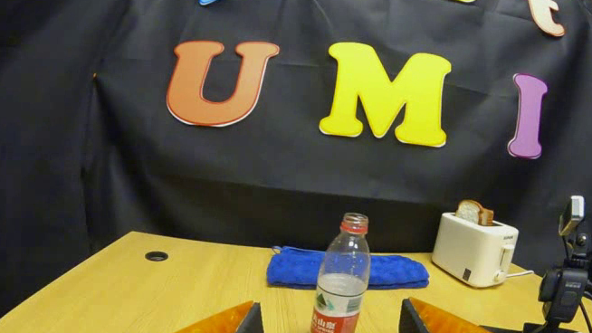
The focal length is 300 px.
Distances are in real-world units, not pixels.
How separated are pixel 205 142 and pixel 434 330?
2.230 ft

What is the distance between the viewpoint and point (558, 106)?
1.858 feet

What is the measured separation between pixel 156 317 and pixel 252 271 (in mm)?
250

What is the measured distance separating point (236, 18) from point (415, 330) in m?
0.862

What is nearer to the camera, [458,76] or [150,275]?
[150,275]

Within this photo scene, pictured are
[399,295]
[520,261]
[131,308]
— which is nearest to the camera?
[131,308]

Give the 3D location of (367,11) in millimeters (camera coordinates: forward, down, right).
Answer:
(689, -500, 181)

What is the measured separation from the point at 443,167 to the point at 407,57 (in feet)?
1.135

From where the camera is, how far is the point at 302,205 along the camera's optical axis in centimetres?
68.7

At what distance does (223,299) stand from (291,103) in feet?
1.692

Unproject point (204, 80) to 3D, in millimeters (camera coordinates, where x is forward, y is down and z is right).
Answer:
(704, -254, -244)

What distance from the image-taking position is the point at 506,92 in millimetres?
643

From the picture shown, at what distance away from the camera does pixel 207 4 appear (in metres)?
0.714

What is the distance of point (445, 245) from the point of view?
573 millimetres

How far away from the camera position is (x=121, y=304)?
342 millimetres

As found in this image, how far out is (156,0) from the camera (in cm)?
68.4

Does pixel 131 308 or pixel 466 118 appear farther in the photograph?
pixel 466 118

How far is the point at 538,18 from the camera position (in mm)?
570

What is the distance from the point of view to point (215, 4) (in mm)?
714

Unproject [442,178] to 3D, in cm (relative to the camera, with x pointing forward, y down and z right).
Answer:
(66.4, 3.1, 36.7)

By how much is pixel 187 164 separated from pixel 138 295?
389 mm

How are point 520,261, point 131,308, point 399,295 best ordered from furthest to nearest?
1. point 520,261
2. point 399,295
3. point 131,308

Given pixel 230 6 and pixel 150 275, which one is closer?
pixel 150 275
